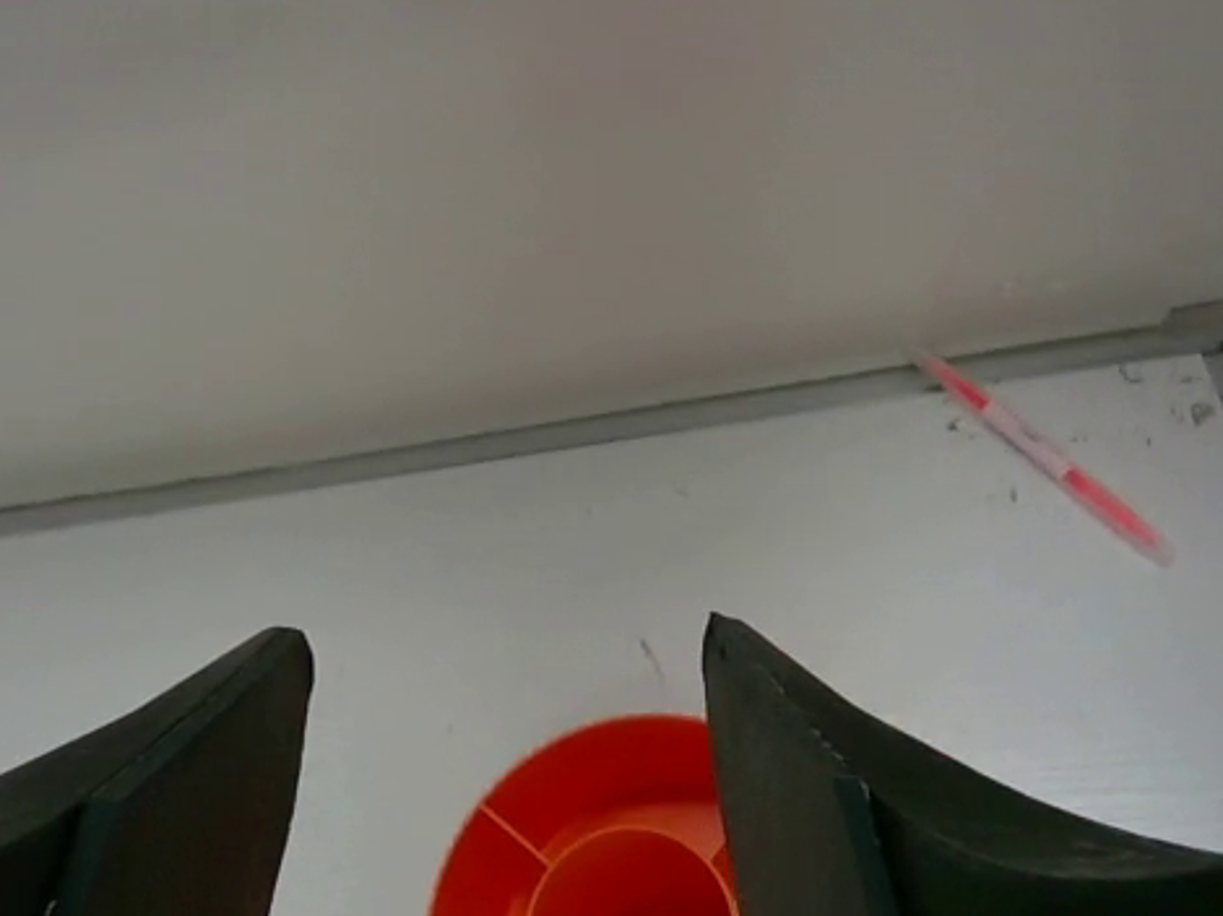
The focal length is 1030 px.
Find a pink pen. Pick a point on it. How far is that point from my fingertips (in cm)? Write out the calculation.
Where the fingertips would meet: pixel (505, 645), depth: about 14.9 cm
Pink pen: pixel (1112, 511), depth: about 43.9 cm
Ahead = object depth - fingertip depth = 43.9 - 14.9 = 29.0 cm
Right of the fingertips: about 25.1 cm
Down from the fingertips: about -1.9 cm
Straight-line distance = sqrt(ahead^2 + right^2 + down^2) = sqrt(29.0^2 + 25.1^2 + (-1.9)^2) = 38.4 cm
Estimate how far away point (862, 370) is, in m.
0.53
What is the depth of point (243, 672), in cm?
12.0
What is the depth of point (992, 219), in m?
0.44
